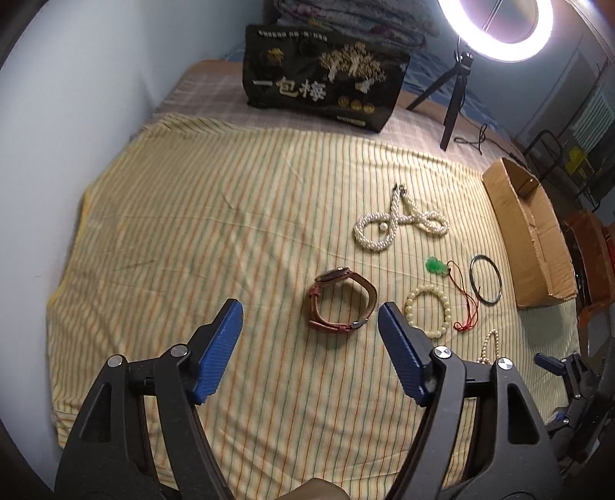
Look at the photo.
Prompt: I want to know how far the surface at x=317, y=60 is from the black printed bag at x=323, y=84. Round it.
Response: 0.04 m.

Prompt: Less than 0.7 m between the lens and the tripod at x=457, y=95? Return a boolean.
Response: True

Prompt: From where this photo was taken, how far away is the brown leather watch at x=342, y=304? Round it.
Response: 0.21 m.

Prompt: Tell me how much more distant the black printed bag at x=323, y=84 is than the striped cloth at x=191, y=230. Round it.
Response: 0.07 m.

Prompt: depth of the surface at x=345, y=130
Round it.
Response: 0.34 m.

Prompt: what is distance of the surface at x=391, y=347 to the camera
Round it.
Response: 0.09 m.

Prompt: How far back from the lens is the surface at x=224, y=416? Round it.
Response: 0.15 m.

